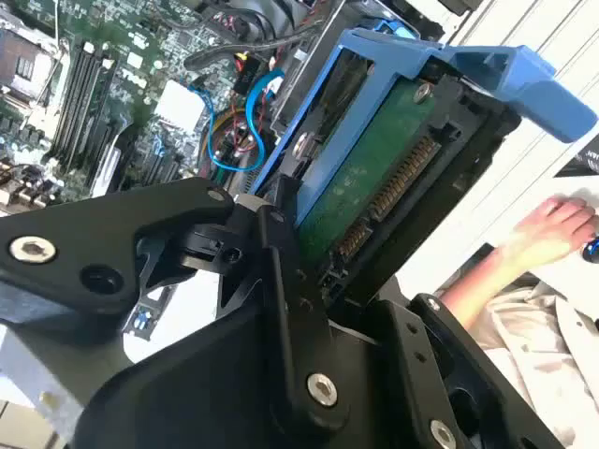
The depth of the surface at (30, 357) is 6.1cm.
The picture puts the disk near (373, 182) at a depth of 10.4cm.
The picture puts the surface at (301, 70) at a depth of 27.7cm.
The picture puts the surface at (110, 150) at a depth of 36.7cm.
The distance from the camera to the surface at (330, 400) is 6.4cm.
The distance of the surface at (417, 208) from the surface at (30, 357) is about 8.9cm.
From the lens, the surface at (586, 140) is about 45.1cm away.
